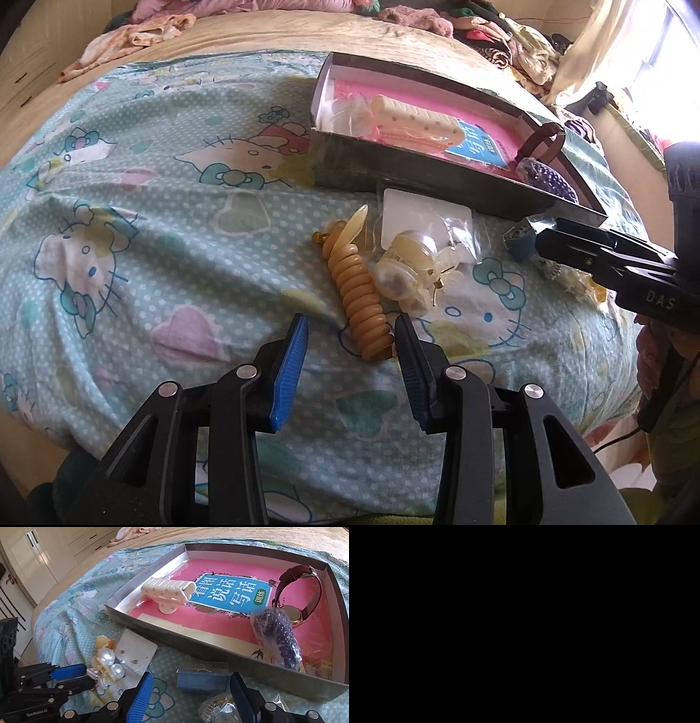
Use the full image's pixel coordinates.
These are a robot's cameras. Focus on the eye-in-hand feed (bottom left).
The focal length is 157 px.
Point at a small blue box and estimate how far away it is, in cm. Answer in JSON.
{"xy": [203, 676], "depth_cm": 12.3}
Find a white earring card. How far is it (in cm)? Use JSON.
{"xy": [135, 651], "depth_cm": 17.8}
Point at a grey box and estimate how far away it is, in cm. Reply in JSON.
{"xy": [226, 656], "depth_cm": 12.0}
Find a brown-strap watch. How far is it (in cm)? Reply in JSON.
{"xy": [299, 591], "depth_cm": 18.8}
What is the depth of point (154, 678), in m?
0.16
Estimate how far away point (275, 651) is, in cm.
11.8
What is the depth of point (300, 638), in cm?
14.1
